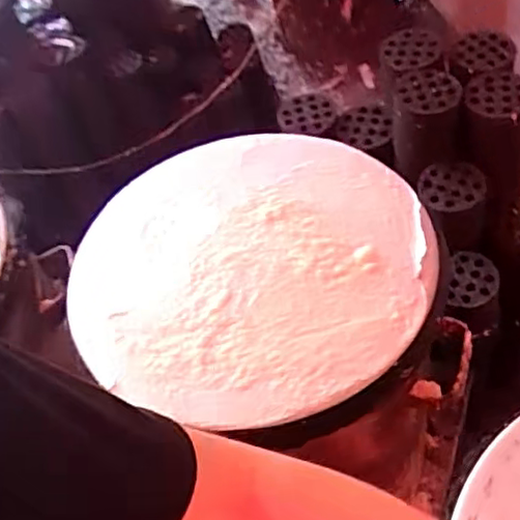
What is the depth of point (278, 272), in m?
0.686
